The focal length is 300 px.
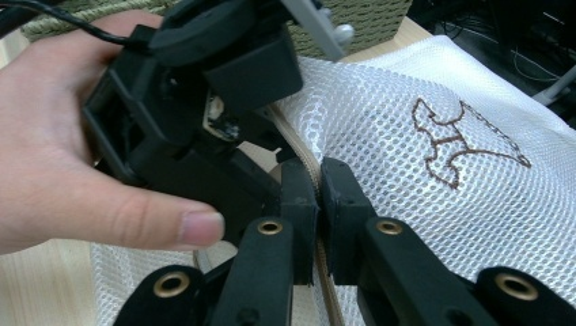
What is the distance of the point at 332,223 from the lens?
0.095 m

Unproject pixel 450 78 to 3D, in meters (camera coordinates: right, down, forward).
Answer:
(0.192, -0.100, 0.346)

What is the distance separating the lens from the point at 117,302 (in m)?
0.188

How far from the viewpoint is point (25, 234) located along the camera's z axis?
8.5 centimetres

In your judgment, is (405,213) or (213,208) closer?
(213,208)

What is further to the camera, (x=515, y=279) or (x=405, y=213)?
(x=405, y=213)

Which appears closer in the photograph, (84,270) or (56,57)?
(56,57)

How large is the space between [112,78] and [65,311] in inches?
7.83

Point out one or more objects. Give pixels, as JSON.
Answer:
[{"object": "tan zip band", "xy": [296, 147]}, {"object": "white mesh bag", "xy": [420, 224]}]

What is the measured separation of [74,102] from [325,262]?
3.73 inches

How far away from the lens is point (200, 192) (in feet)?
0.292

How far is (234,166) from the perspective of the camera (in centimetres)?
9.0

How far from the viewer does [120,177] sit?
8.1 cm

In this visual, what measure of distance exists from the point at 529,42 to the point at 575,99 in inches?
18.11

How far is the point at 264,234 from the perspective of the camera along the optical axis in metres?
0.083

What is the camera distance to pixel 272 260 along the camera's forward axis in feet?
0.240

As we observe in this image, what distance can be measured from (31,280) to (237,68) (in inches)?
9.22

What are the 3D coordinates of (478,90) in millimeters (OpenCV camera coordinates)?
(220, -83, 336)
